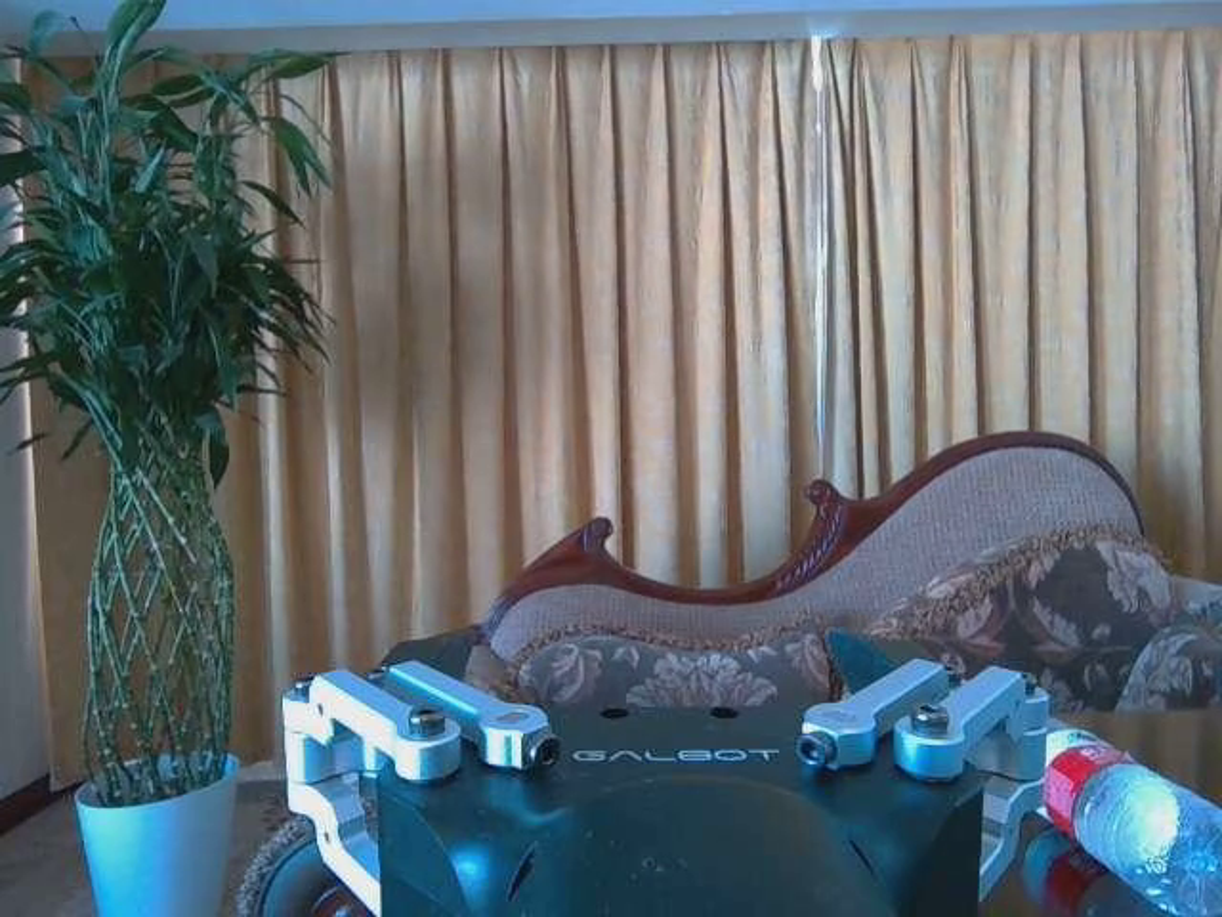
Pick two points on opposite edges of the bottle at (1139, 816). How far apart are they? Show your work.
Actual size ~ 6.0 cm
Opposite edges: (1109, 868), (1162, 777)
Apparent size = sqrt((1162 - 1109)**2 + (868 - 777)**2) = 105 px
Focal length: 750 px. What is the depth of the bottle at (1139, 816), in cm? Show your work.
Distance from the camera = focal length * actual size / apparent size = 750 * 6.0 / 105 = 42.9 cm
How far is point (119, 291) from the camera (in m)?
1.569
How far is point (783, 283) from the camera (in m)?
2.389
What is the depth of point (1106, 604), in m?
1.573
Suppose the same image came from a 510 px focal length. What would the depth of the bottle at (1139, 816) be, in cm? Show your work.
Distance from the camera = focal length * actual size / apparent size = 510 * 6.0 / 105 = 29.1 cm
